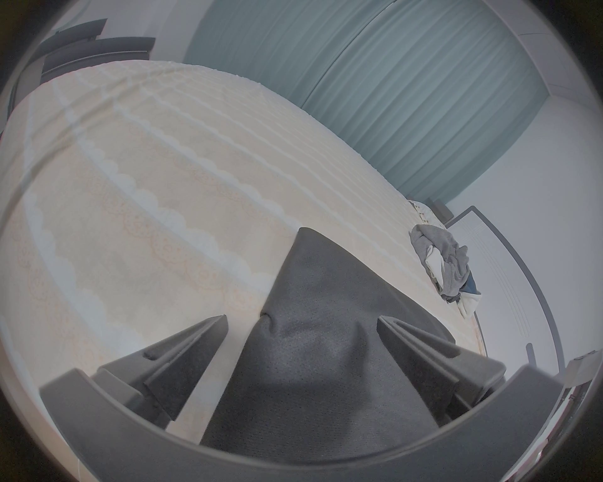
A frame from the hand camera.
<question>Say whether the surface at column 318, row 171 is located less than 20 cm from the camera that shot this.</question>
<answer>no</answer>
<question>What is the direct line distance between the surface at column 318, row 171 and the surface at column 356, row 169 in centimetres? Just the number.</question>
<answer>36.1</answer>
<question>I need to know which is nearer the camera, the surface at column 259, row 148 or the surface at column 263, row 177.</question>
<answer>surface at column 263, row 177</answer>
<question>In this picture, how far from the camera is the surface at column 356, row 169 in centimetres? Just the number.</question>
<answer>58.1</answer>
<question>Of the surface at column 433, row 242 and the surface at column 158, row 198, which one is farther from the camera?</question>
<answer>surface at column 433, row 242</answer>
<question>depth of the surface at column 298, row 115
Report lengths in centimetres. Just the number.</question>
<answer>68.9</answer>
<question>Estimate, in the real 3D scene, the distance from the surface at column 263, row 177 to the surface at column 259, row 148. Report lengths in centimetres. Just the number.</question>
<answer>7.6</answer>
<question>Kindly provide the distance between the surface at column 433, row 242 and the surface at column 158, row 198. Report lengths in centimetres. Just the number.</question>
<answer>61.3</answer>
